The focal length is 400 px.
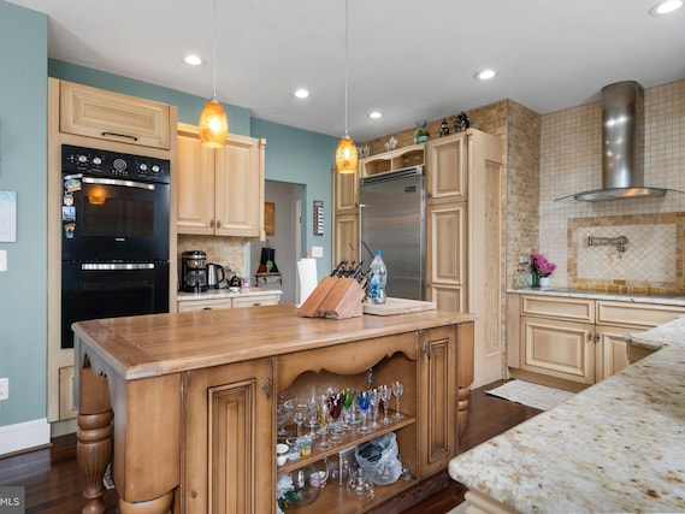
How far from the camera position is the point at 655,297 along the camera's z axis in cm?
319

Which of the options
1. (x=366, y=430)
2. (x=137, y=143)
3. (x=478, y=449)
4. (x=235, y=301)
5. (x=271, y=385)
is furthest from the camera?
(x=235, y=301)

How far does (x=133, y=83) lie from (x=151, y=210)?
1.30 m

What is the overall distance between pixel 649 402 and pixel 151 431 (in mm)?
1220

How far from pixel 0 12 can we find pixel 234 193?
1915 mm

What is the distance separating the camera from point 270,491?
1373 mm

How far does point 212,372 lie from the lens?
1.22m

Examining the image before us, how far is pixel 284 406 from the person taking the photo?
1.77m

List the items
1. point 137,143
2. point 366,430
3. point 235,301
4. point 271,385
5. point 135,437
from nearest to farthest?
point 135,437
point 271,385
point 366,430
point 137,143
point 235,301

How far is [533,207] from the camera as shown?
4.31 m

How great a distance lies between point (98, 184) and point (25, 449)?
1706 millimetres

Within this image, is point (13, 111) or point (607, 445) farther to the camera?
point (13, 111)

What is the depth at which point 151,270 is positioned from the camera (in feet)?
9.46

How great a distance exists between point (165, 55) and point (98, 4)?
2.12 feet

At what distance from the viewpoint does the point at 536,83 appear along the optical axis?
355 cm

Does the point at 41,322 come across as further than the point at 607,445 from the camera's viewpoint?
Yes

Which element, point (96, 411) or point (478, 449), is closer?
point (478, 449)

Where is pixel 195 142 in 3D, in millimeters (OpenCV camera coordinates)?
(-1266, -984, 3408)

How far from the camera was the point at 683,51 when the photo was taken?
3.03 meters

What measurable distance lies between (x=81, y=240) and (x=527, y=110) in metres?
4.16

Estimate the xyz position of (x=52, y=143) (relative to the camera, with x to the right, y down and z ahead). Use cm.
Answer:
(-186, -73, 250)

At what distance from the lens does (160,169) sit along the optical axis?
297 cm

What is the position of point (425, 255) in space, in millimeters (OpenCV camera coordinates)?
(819, -12, 4024)
